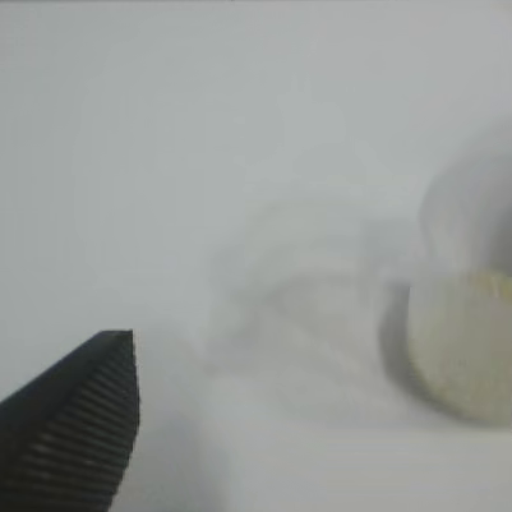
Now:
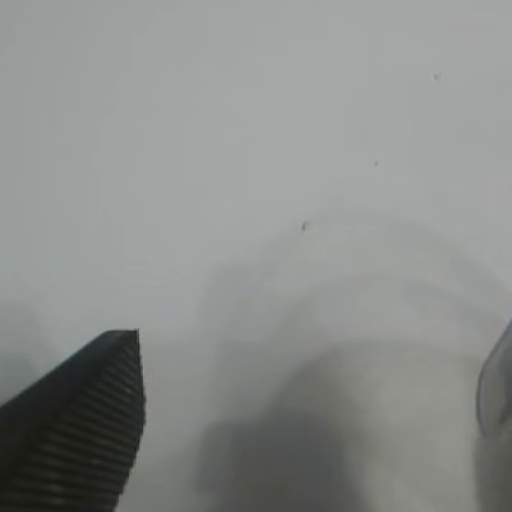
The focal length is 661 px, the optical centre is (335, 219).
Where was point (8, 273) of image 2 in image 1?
[74, 228]
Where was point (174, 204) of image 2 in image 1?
[182, 177]
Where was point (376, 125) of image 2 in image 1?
[325, 113]
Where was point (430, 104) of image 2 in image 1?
[366, 94]
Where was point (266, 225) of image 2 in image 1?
[247, 186]
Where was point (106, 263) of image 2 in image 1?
[139, 218]
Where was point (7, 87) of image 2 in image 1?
[57, 108]
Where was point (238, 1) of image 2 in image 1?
[219, 32]
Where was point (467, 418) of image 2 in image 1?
[388, 297]
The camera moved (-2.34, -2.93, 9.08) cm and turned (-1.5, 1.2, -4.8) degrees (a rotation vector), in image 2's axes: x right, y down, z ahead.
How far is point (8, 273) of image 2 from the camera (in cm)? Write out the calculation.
Same point in image 1: (74, 228)
Lens distortion: small
Corrected for the turn = (74, 228) rotated by (1.5, -1.2, 4.8) degrees = (59, 188)
Parallax in y = 188 - 273 = -85 px
Pixels from centre = 188 - 219 = -31 px
Depth = (focal length * move down - pixels from centre * move ahead) / parallax = (661 * (-2.93) - (-31) * 9.08) / (-85) = (-1936.73 - (-281.48)) / (-85) = -1655.25 / (-85) = 19.5 cm
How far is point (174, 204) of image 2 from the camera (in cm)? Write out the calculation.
Same point in image 1: (182, 177)
Lens distortion: small
Corrected for the turn = (182, 177) rotated by (1.5, -1.2, 4.8) degrees = (172, 146)
Parallax in y = 146 - 204 = -58 px
Pixels from centre = 146 - 219 = -73 px
Depth = (focal length * move down - pixels from centre * move ahead) / parallax = (661 * (-2.93) - (-73) * 9.08) / (-58) = (-1936.73 - (-662.84)) / (-58) = -1273.89 / (-58) = 22.0 cm
